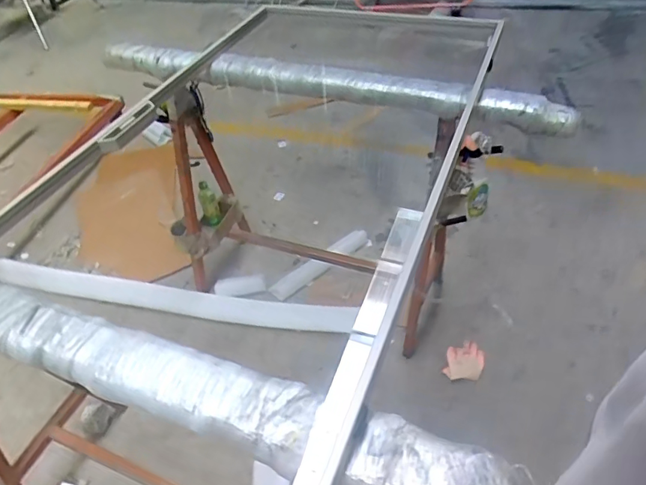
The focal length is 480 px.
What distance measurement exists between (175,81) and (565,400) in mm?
1521

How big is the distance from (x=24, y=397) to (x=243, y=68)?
1.263 metres

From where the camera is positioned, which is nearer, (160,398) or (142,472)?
(160,398)

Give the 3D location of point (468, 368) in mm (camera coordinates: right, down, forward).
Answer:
(465, 404, 1532)

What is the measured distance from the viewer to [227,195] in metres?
1.797

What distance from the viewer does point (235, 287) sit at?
1785 mm

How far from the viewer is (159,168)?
6.638ft

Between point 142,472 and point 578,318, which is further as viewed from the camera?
point 578,318

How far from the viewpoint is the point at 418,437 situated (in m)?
0.530

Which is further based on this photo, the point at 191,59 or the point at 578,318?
the point at 578,318

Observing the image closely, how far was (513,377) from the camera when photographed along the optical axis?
1.550 meters

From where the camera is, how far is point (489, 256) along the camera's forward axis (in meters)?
1.795

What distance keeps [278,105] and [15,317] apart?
2.285 m

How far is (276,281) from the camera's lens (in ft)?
5.852

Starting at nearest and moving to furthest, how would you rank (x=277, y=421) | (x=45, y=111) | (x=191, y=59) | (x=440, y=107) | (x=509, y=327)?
(x=277, y=421)
(x=440, y=107)
(x=191, y=59)
(x=509, y=327)
(x=45, y=111)

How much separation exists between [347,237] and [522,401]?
0.868 m

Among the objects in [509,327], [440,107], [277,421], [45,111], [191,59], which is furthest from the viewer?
[45,111]

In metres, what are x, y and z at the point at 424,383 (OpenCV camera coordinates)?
(0.317, 0.441, 1.501)

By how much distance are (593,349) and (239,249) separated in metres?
1.286

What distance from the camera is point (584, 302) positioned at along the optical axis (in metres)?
1.727

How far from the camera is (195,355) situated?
628 millimetres

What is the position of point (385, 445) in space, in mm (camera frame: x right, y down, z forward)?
(68, 223, 526)

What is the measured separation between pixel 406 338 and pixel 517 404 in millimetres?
401
